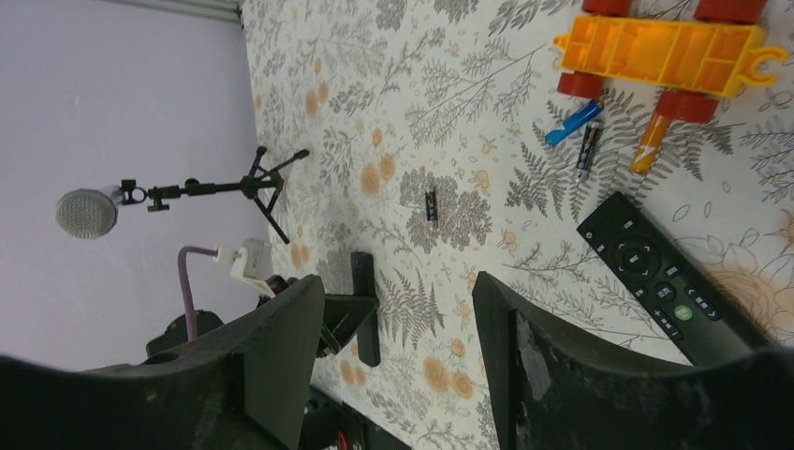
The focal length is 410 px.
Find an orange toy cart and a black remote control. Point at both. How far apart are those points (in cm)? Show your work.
Orange toy cart: at (696, 58), depth ≈ 20.7 cm
Black remote control: at (715, 335), depth ≈ 22.5 cm
Difference in the image plane ≈ 14.9 cm
Depth difference = 22.5 - 20.7 = 1.8 cm
Straight-line distance = √(difference in the image plane² + depth difference²) = √(14.9² + 1.8²) = 15.0 cm
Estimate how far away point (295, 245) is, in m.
0.71
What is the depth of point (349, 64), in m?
0.50
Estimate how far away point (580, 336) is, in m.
0.09
